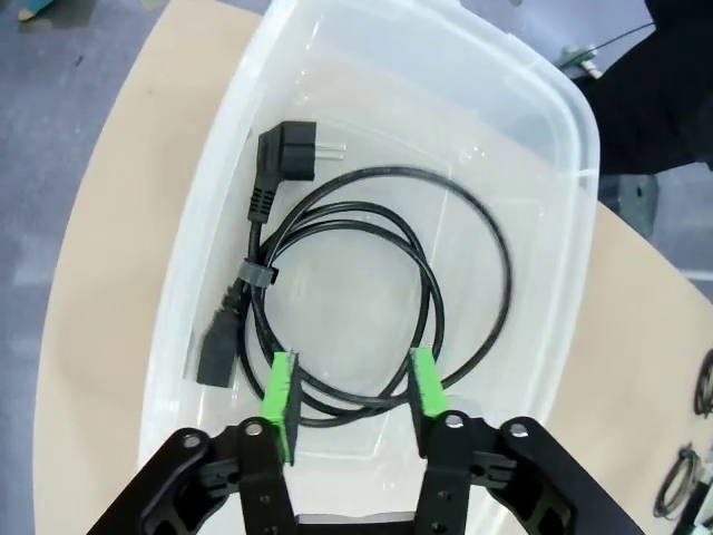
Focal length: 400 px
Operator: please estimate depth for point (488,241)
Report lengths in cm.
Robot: 31.6 cm.
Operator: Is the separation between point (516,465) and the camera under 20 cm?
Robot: Yes.
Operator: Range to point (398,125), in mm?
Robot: 281 mm.
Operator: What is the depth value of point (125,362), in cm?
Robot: 24.0 cm.
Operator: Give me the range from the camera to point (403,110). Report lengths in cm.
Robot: 27.8 cm.
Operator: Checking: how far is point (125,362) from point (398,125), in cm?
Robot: 25.6 cm.
